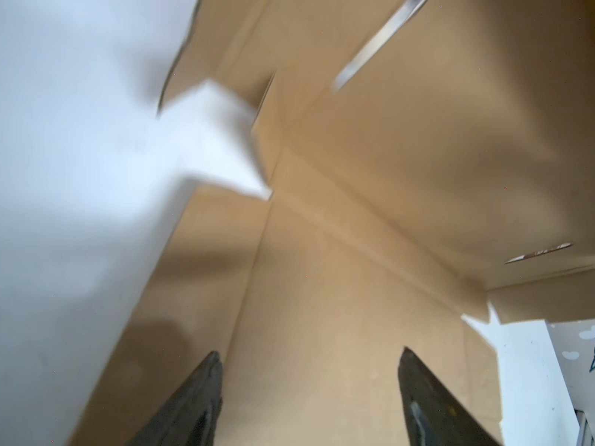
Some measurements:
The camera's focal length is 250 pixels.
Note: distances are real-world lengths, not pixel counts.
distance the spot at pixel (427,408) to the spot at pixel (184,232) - 121 millimeters
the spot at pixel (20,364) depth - 90 millimeters
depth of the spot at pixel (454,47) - 126 millimeters
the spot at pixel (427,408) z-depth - 72 millimeters
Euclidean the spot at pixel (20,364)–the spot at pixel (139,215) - 61 millimeters
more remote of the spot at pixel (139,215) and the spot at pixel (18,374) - The spot at pixel (139,215)
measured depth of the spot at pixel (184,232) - 131 millimeters
